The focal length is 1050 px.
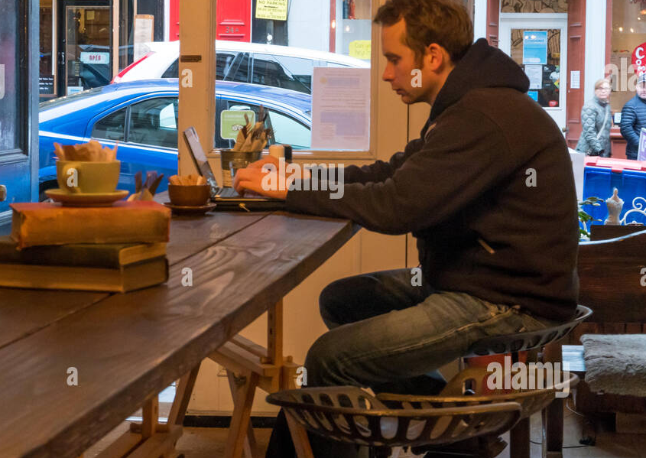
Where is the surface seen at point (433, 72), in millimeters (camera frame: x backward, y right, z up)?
(-2721, 286, 404)

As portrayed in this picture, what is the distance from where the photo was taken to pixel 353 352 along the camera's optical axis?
229cm

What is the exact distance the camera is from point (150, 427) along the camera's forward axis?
236 cm

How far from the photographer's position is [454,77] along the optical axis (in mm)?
2580

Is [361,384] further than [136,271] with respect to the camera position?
Yes

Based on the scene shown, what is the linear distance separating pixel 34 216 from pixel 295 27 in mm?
2804

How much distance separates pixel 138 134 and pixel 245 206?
15.0ft

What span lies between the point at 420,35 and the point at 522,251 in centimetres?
65

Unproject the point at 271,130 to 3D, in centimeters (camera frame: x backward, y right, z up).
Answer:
(-328, -16, 31)

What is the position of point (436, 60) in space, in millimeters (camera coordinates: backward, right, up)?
(-2711, 291, 432)

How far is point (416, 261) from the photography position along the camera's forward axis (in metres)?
4.23

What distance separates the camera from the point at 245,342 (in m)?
2.85

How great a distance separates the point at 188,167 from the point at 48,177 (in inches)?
147

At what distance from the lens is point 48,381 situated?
41.9 inches

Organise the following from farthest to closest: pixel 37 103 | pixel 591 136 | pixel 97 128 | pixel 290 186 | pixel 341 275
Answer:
pixel 591 136
pixel 97 128
pixel 37 103
pixel 341 275
pixel 290 186

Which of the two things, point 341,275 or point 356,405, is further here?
point 341,275

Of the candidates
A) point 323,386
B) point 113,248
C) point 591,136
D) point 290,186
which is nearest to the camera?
point 113,248

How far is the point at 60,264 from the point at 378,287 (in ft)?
4.81

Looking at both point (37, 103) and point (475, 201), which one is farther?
point (37, 103)

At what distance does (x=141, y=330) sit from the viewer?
4.31 feet

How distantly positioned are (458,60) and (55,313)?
159 centimetres

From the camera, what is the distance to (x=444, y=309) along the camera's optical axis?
2389 mm

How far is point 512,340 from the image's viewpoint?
2356 mm
